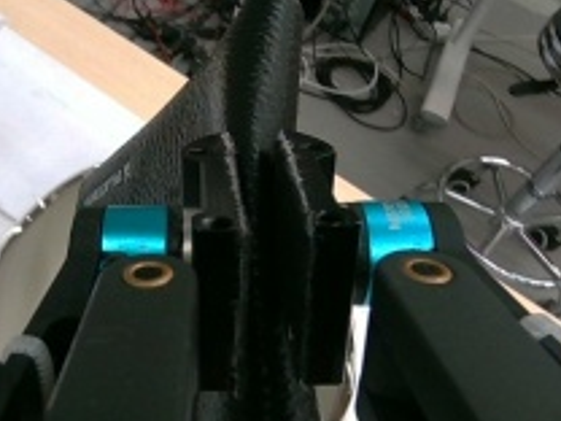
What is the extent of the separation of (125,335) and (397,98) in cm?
157.0

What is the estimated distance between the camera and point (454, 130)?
5.116 feet

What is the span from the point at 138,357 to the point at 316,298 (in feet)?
0.122

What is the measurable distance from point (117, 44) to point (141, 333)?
41.6 centimetres

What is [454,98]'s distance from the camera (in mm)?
1644

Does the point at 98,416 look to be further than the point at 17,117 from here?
No

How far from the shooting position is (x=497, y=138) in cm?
159.1

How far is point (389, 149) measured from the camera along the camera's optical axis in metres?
1.439

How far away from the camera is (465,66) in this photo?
176.0 centimetres

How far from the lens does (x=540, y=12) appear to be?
2098mm

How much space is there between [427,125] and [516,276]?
1.474 ft

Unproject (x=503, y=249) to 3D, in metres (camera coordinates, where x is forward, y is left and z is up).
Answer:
(1.268, -0.449, -0.081)

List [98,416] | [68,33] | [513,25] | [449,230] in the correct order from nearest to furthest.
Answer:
1. [98,416]
2. [449,230]
3. [68,33]
4. [513,25]

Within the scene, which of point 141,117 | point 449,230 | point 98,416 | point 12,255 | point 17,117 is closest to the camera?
point 98,416

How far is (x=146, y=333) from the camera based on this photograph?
0.205ft

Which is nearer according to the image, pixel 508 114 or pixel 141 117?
pixel 141 117

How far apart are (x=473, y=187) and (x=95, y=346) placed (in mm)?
1361

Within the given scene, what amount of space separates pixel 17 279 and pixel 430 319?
0.567 ft

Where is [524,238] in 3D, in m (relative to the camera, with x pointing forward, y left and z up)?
(1.214, -0.470, -0.056)

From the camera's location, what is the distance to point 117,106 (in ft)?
1.220

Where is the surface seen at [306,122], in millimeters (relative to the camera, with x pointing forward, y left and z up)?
(1414, -56, 208)

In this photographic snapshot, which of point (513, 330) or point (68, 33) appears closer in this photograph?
point (513, 330)

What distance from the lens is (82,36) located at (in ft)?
1.413
